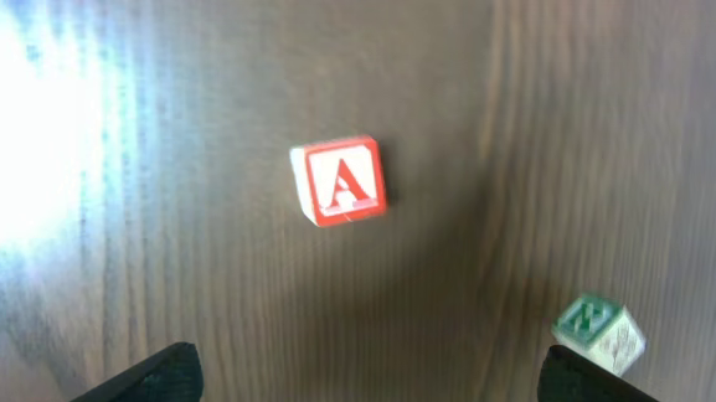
**Question:** After rotating the photo 90 degrees counterclockwise, is the cube near (596, 329) higher or lower than the bright glare?
**Answer:** Higher.

**Question:** To stop the bright glare from being pushed sideways into the cube near (596, 329), which side of the bright glare should a stopper go on, right or left, as the camera sees it?
**Answer:** Right.

**Question:** Dragging both straight at the camera, does the bright glare reach it after the cube near (596, 329)?
**Answer:** No.

**Question:** Suppose a depth-based mist overlay is applied to the picture. Which of the cube near (596, 329) or the bright glare would be hidden more by the mist?
**Answer:** The cube.

